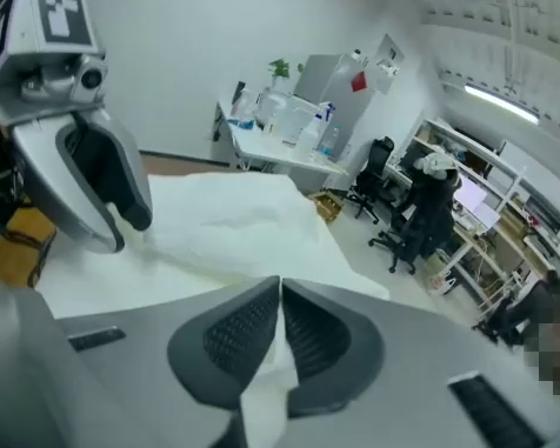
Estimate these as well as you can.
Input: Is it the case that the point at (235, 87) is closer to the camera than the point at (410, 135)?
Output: Yes
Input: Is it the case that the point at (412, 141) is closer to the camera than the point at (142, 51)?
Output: No
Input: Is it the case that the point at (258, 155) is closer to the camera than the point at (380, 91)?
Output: Yes
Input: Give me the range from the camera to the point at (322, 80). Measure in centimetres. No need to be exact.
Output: 113
